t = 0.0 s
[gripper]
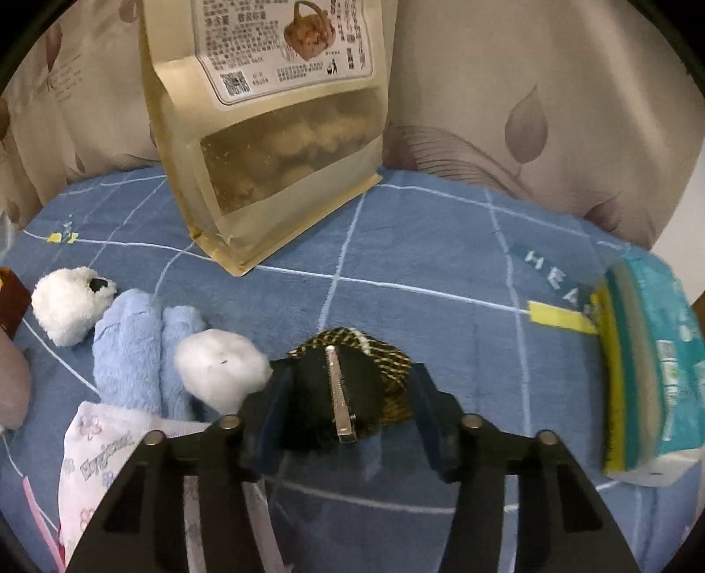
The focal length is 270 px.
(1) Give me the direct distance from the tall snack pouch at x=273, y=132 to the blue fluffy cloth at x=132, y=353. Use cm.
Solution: 13.7 cm
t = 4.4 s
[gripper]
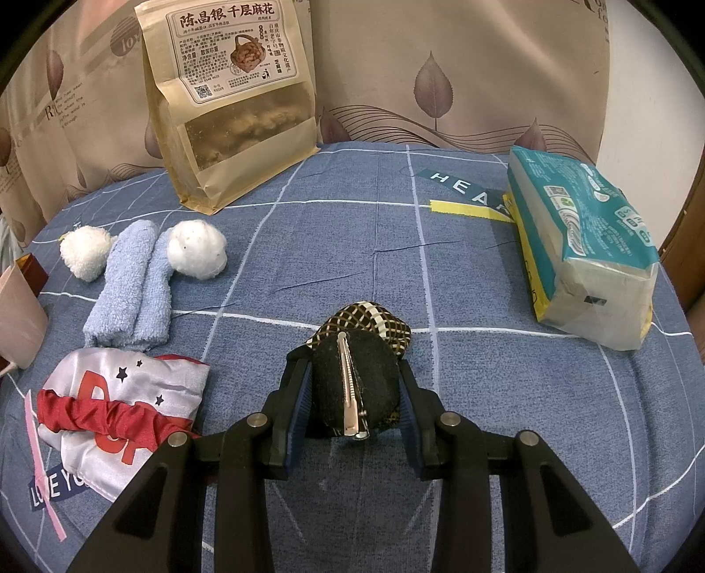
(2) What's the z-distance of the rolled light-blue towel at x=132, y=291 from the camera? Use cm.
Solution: 12.9 cm
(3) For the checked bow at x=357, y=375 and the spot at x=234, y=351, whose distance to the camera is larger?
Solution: The spot at x=234, y=351
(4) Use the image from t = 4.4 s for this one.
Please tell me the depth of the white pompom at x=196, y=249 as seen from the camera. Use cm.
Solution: 14.6 cm
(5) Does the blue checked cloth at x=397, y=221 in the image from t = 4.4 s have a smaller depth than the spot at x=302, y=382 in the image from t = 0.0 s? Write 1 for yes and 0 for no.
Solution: 0
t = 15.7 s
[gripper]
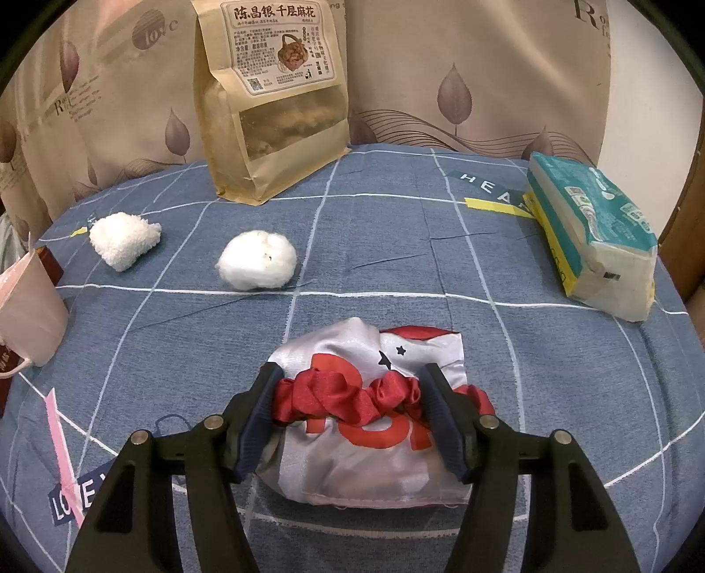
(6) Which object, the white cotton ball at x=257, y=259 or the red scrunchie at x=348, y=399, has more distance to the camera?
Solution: The white cotton ball
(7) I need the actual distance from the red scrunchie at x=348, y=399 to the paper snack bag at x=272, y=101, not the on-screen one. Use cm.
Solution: 25.0 cm
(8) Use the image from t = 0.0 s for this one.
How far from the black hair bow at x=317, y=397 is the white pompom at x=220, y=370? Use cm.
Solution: 4.1 cm
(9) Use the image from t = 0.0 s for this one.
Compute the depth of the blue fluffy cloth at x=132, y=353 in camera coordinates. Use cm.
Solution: 9.5 cm
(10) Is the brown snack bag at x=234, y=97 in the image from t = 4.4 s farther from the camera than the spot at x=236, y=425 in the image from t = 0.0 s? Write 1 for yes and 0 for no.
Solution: 1
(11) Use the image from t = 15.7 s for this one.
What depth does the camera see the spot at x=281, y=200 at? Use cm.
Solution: 24.3 cm
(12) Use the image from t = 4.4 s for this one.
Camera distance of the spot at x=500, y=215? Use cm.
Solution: 20.8 cm
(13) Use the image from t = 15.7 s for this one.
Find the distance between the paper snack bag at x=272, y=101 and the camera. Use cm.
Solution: 19.3 cm
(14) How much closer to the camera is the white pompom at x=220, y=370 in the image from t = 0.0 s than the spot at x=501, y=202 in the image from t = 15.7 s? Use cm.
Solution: 14.3 cm
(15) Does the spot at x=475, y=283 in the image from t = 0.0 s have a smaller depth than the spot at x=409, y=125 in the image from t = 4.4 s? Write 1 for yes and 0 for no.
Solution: 1
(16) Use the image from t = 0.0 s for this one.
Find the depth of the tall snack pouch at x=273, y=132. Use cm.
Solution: 12.8 cm
